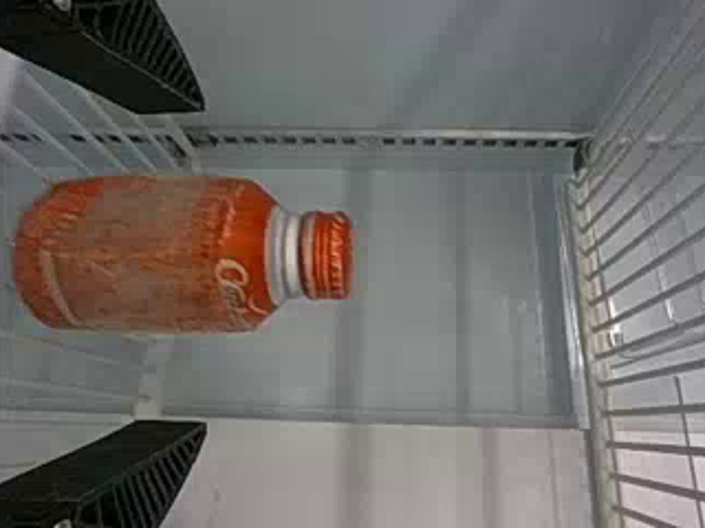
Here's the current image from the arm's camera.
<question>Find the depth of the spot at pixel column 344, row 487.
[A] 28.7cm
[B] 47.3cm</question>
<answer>A</answer>
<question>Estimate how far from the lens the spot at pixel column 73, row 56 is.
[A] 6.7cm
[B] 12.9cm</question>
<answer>B</answer>
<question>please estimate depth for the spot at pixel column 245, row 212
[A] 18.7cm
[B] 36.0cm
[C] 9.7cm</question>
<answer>A</answer>
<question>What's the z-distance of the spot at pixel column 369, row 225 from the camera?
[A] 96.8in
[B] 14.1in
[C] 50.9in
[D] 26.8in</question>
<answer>B</answer>
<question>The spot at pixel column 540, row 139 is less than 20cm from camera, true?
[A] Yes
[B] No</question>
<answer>B</answer>
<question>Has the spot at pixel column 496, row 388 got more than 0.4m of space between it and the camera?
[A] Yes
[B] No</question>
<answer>B</answer>
